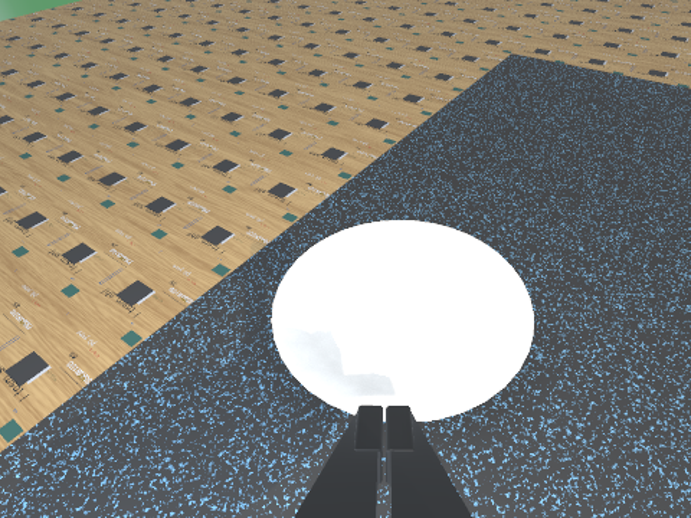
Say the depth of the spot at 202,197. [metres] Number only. 1.79
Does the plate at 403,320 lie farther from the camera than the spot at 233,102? No
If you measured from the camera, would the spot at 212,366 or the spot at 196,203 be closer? spot at 212,366
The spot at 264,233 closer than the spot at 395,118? Yes
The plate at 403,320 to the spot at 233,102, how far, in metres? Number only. 2.28
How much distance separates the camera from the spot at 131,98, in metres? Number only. 2.51
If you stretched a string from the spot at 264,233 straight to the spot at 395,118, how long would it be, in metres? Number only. 0.97
